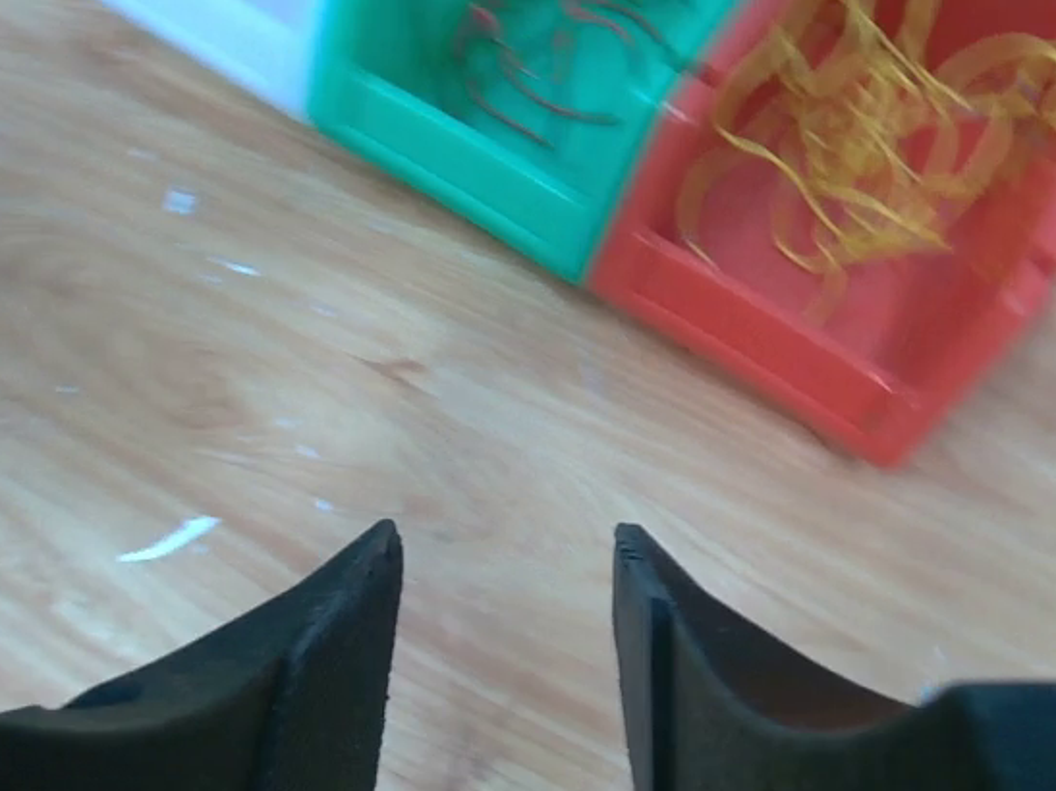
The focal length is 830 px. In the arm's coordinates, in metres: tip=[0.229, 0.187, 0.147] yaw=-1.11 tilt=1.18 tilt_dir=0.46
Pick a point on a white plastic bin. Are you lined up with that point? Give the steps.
White plastic bin: pixel (240, 20)
Where the gripper would land if lowered straight down: (524, 621)
Gap right in the image ≈ -0.106 m
Gap up in the image ≈ 0.212 m
Image right, in the arm's axes = (cos(yaw), sin(yaw)) = (cos(-1.11), sin(-1.11)) = (0.445, -0.896)
Image up, in the arm's axes = (-sin(yaw), cos(yaw)) = (0.896, 0.445)
Move = gap right · image right + gap up · image up = -0.106 · (0.445, -0.896) + 0.212 · (0.896, 0.445) = (0.143, 0.189) m
New position = tip + move = (0.229, 0.187) + (0.143, 0.189) = (0.372, 0.376) m
Distance to move = √(0.143² + 0.189²) = 0.237 m
Lined up (within 0.02 m)? 0.237 ≥ 0.02, so no
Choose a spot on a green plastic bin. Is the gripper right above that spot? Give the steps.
Green plastic bin: pixel (535, 190)
Where the gripper would land if lowered straight down: (524, 621)
Gap right in the image ≈ 0.003 m
Gap up in the image ≈ 0.137 m
Image right, in the arm's axes = (cos(yaw), sin(yaw)) = (cos(-1.11), sin(-1.11)) = (0.445, -0.896)
Image up, in the arm's axes = (-sin(yaw), cos(yaw)) = (0.896, 0.445)
Move = gap right · image right + gap up · image up = 0.003 · (0.445, -0.896) + 0.137 · (0.896, 0.445) = (0.124, 0.058) m
New position = tip + move = (0.229, 0.187) + (0.124, 0.058) = (0.353, 0.245) m
Distance to move = √(0.124² + 0.058²) = 0.137 m
Lined up (within 0.02 m)? 0.137 ≥ 0.02, so no
